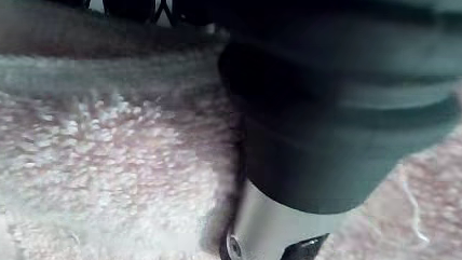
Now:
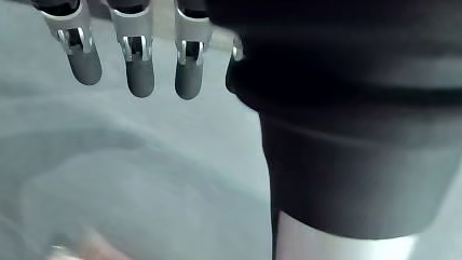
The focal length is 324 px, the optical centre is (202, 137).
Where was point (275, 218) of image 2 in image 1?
on the gripper
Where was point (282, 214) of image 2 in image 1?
on the gripper
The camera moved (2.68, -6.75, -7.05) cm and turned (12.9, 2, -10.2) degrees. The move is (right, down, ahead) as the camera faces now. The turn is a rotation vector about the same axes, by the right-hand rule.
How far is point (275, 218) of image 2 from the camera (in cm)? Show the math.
Same point in image 1: it moves with the camera, so can't triangulate
Depth by eye ≈ 6.8 cm
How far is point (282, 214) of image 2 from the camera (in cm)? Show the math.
Same point in image 1: it moves with the camera, so can't triangulate
Depth by eye ≈ 6.4 cm
